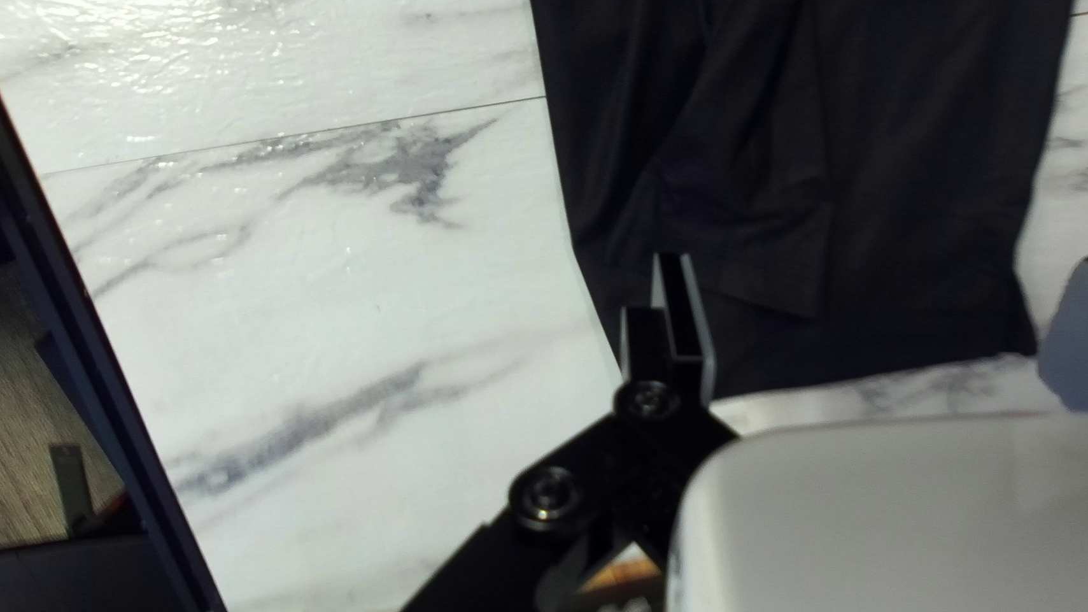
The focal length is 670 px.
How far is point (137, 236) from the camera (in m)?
0.30
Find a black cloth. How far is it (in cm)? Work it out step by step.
Position in the image: (799, 71)
Edge pixels: (558, 160), (1038, 160)
Size in the image = 1038 - 558 = 480 px
Actual size ~ 24.9 cm
Depth = focal length * actual size / size in the image = 670 * 24.9 / 480 = 34.8 cm
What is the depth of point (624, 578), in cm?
41.2
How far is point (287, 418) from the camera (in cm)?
34.2
